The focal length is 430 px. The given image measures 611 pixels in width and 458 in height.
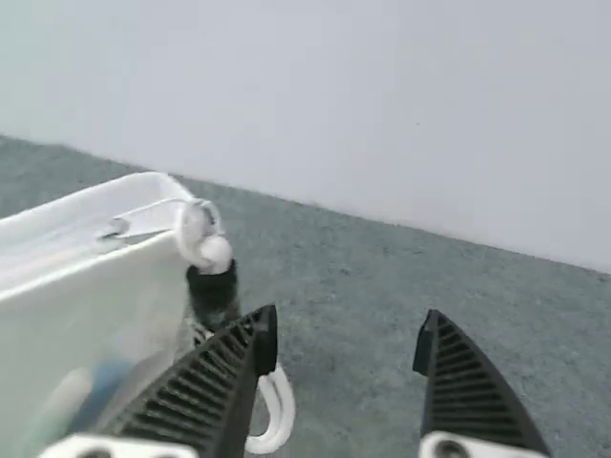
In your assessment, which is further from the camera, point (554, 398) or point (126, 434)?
point (554, 398)

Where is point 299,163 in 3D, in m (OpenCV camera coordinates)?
(-0.018, -0.079, 0.518)

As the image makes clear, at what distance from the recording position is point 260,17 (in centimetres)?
42.4

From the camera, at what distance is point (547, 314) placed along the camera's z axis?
1.347 feet

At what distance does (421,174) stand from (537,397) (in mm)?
259

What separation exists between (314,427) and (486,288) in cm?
23.1

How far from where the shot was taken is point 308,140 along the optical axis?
19.69 inches

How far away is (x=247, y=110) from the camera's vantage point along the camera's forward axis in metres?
0.489

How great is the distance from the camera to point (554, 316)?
410 millimetres

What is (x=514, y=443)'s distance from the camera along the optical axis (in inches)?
2.81

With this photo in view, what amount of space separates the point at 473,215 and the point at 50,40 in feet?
1.684

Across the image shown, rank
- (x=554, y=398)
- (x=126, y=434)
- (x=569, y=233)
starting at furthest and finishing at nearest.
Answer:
(x=569, y=233) > (x=554, y=398) > (x=126, y=434)

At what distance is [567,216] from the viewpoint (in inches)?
19.52

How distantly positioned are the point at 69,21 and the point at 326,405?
1.478 ft

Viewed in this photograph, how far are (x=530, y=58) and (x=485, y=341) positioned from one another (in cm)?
26.4

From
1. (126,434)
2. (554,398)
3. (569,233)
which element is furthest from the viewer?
(569,233)

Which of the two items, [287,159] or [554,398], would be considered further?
[287,159]

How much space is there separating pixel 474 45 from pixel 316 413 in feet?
1.162

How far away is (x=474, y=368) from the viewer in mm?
90

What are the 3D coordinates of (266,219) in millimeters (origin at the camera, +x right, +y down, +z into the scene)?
(-52, -10, 471)

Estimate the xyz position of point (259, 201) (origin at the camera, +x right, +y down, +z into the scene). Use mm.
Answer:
(-63, -32, 494)

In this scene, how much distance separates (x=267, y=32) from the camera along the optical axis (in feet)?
1.418

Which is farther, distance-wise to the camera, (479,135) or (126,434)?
(479,135)
